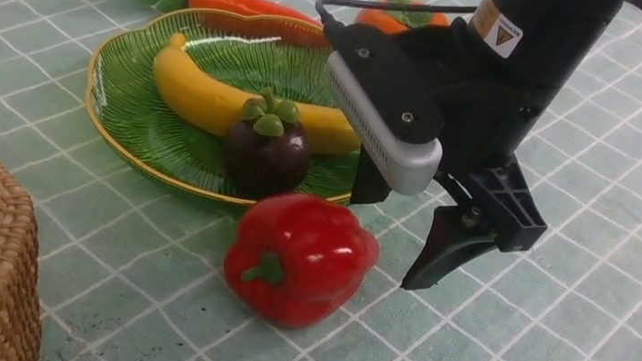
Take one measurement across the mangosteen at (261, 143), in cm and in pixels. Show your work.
Actual span ~ 5.8 cm
Opposite edges: (223, 153), (305, 133)
Apparent span = sqrt((305 - 223)**2 + (153 - 133)**2) = 84 px
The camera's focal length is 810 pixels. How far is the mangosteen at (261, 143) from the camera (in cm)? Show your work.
Depth = focal length * actual span / apparent span = 810 * 5.8 / 84 = 55.9 cm
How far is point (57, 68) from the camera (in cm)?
68.8
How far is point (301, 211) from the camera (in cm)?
46.7
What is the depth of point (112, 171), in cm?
60.1
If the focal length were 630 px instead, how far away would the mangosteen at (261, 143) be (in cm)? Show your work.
Depth = focal length * actual span / apparent span = 630 * 5.8 / 84 = 43.5 cm
